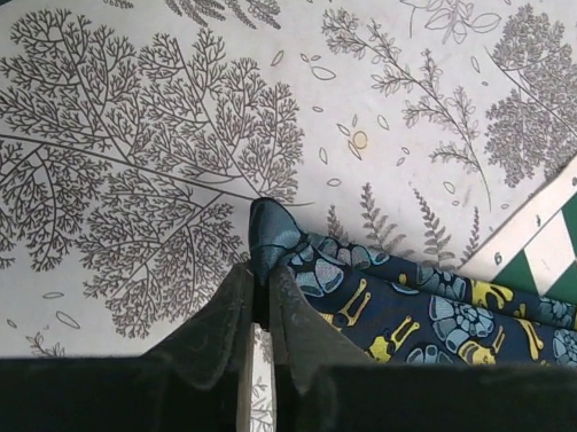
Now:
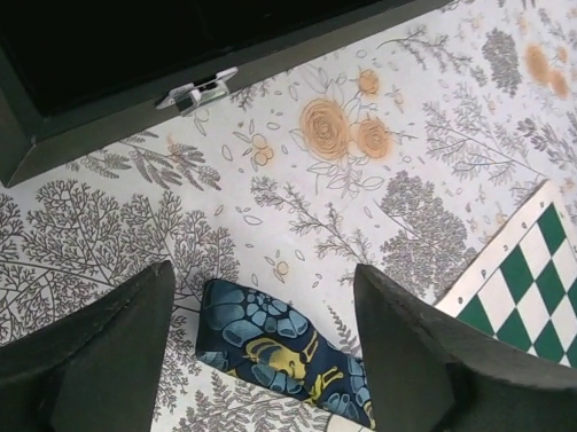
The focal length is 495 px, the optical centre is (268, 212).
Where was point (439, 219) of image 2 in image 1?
[564, 75]
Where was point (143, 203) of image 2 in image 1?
[171, 47]
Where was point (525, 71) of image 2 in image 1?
out of view
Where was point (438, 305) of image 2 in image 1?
[548, 187]
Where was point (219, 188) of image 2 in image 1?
[278, 25]
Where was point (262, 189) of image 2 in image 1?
[337, 28]
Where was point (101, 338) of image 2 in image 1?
on the gripper
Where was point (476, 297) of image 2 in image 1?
out of view
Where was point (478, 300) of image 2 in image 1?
out of view
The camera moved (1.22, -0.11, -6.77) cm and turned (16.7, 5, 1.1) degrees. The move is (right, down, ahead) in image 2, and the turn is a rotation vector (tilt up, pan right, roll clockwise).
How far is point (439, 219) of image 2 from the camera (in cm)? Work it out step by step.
Same point in image 1: (564, 75)
Lens distortion: small
With the camera's turn undone = (564, 75) rotated by (-16.7, -5, -1.1) degrees = (498, 221)
Parallax in x = 498 - 439 = 59 px
Pixels from centre = 498 - 268 = 230 px
Depth = (focal length × move right - pixels from centre × move ahead) / parallax = (495 × 1.22 - 230 × (-6.77)) / 59 = (603.9 - (-1557.1)) / 59 = 2161 / 59 = 36.6 cm
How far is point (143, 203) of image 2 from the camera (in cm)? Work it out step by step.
Same point in image 1: (171, 47)
Lens distortion: small
With the camera's turn undone = (171, 47) rotated by (-16.7, -5, -1.1) degrees = (129, 198)
Parallax in x = 129 - 143 = -14 px
Pixels from centre = 129 - 268 = -139 px
Depth = (focal length × move right - pixels from centre × move ahead) / parallax = (495 × 1.22 - (-139) × (-6.77)) / (-14) = (603.9 - 941.03) / (-14) = -337.13 / (-14) = 24.1 cm
